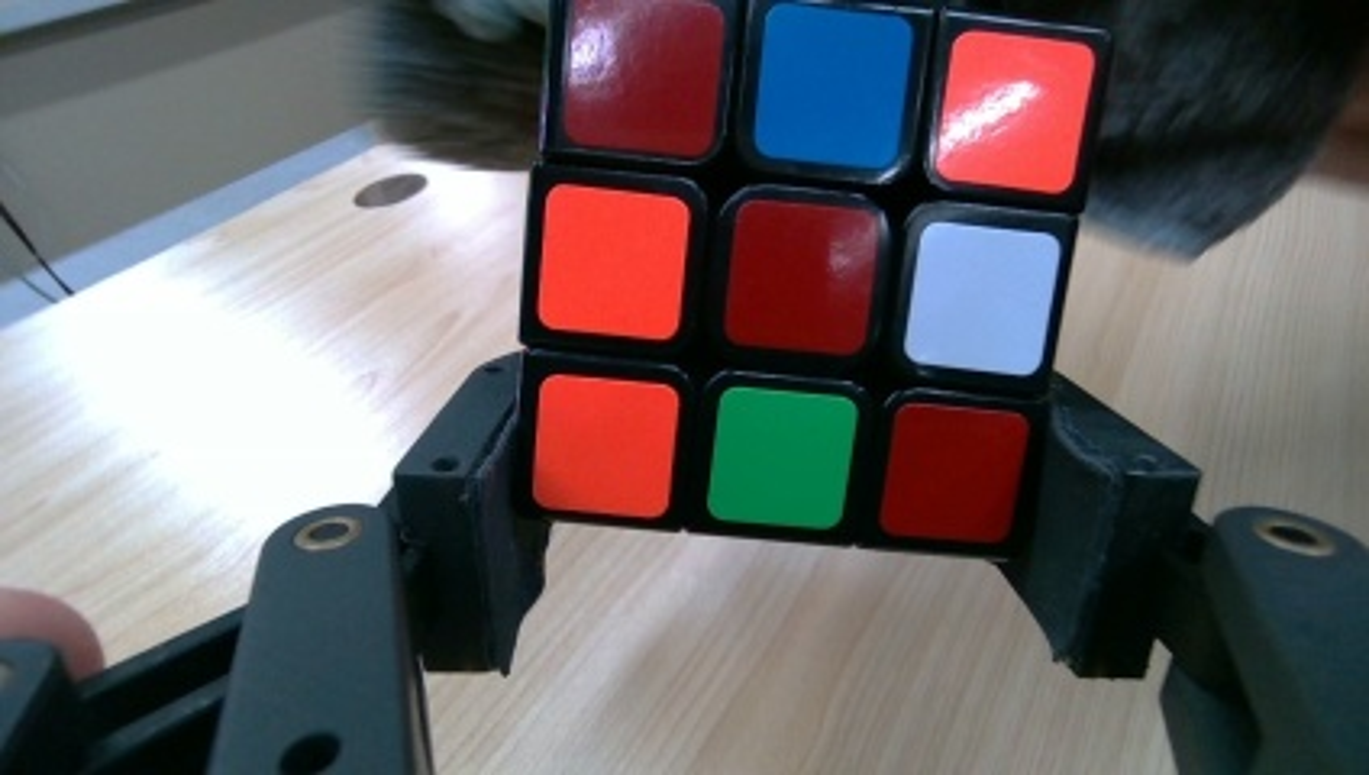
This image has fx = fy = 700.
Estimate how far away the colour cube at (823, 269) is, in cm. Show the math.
Real size ≈ 6.3 cm
Opposite edges: (528, 243), (1065, 291)
Size in pixels = √((1065 − 528)² + (291 − 243)²) = 539 px
Depth = focal length × real size ÷ size in pixels = 700 × 6.3 ÷ 539 = 8.2 cm
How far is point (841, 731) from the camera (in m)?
0.17
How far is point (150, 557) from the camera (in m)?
0.24
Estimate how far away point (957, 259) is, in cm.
8.1
